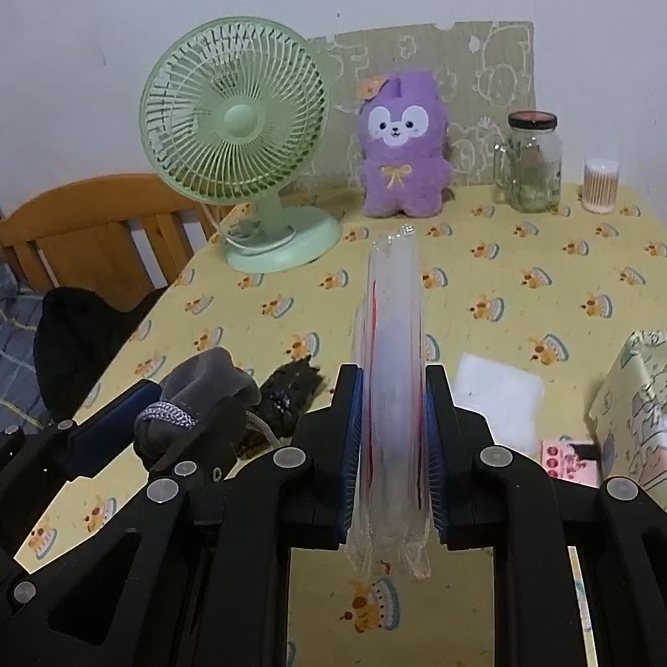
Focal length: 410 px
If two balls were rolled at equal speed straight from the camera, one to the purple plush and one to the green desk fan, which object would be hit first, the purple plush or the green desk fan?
the green desk fan

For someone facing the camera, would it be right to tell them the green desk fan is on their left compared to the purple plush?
no

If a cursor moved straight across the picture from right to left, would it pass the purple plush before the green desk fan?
yes

